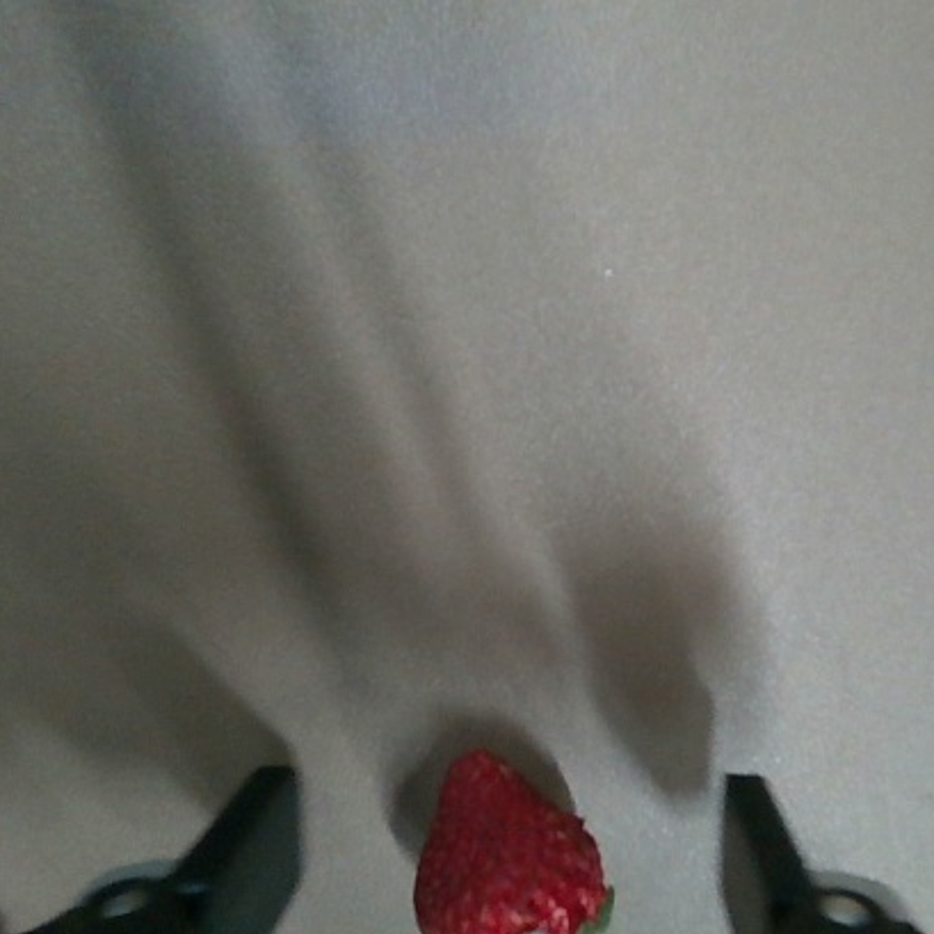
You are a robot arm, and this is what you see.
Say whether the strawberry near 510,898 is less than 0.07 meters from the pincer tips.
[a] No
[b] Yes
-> [b]
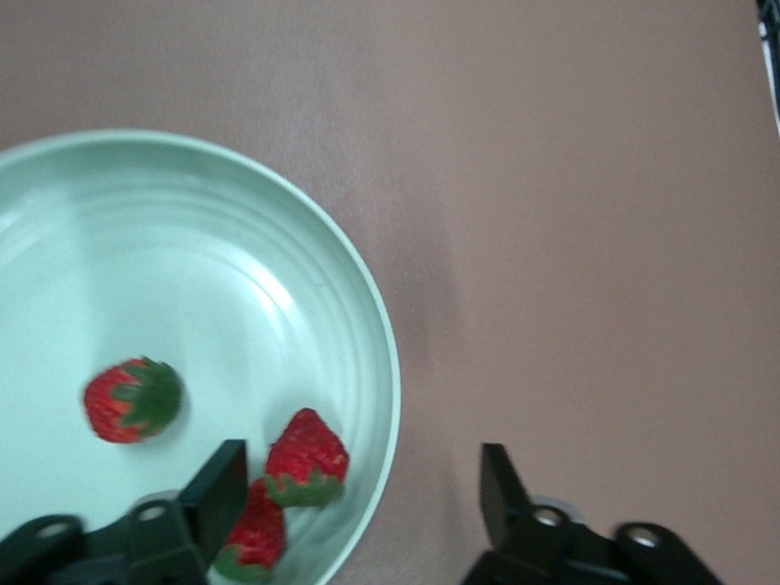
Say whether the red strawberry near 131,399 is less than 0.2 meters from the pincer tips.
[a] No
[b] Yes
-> [b]
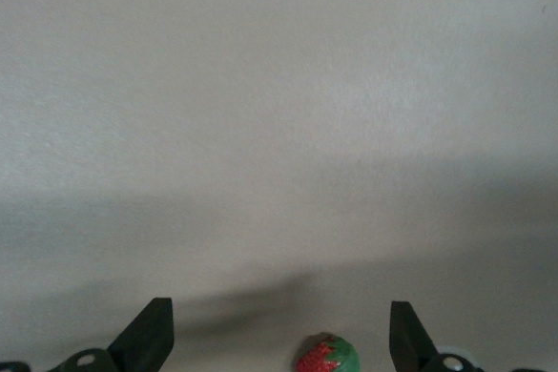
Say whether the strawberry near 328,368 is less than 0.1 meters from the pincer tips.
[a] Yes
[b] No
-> [a]
